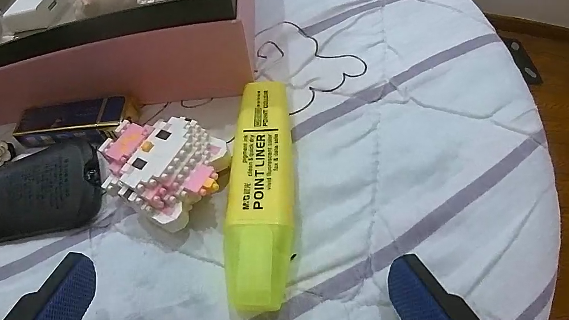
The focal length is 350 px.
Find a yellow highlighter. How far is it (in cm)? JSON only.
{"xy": [261, 189], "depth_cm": 13.3}
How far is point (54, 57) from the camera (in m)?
0.16
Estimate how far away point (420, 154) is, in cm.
14.2
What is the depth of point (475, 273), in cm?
10.9
